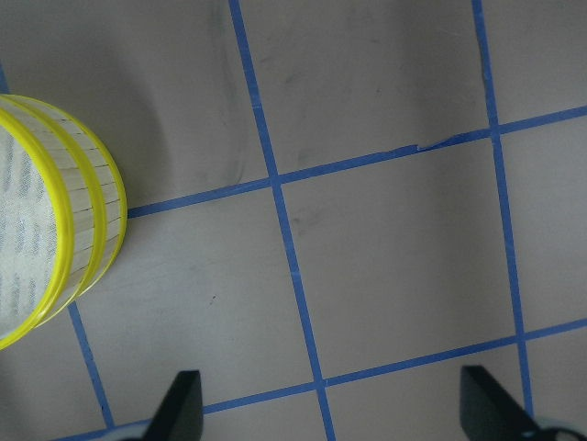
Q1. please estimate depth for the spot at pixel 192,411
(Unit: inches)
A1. Its depth is about 5.2 in.

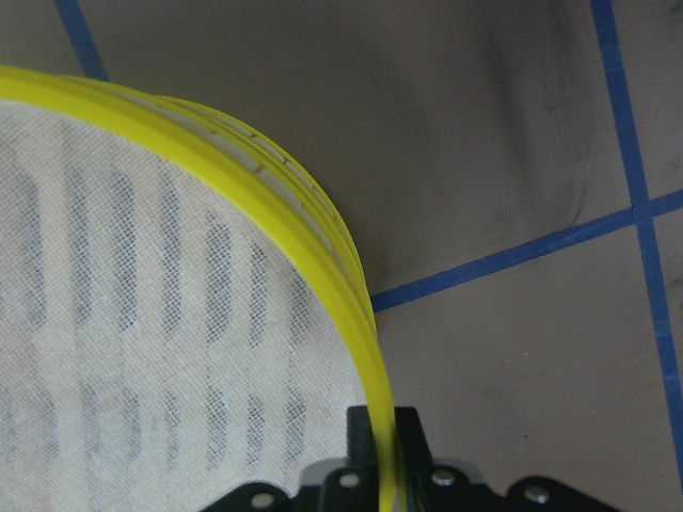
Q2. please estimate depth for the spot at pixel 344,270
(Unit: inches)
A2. Its depth is about 5.4 in.

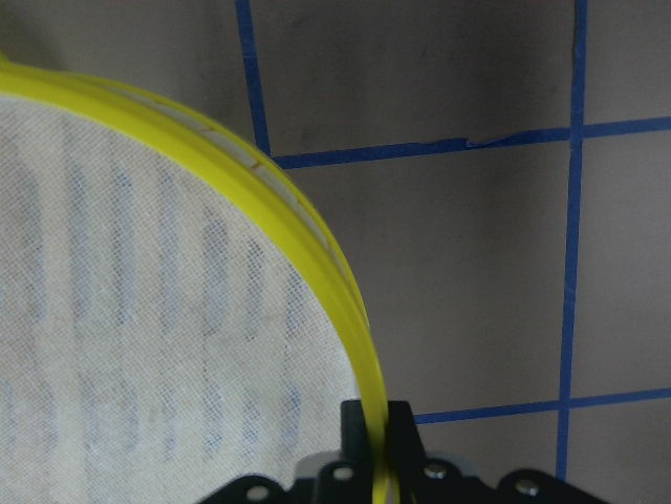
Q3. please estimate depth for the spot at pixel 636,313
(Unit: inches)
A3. Its depth is about 16.1 in.

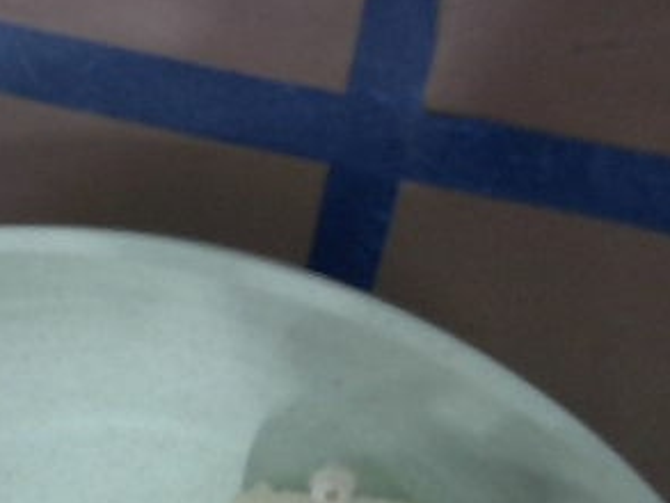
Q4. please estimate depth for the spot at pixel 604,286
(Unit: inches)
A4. Its depth is about 5.9 in.

